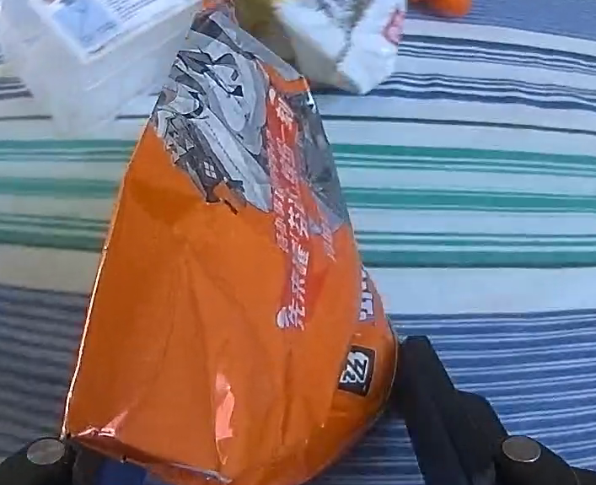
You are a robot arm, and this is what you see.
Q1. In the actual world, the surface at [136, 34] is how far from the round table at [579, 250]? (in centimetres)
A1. roughly 16.0cm

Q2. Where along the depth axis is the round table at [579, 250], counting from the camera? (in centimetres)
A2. roughly 14.5cm

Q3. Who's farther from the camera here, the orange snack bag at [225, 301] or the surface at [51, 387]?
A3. the surface at [51, 387]

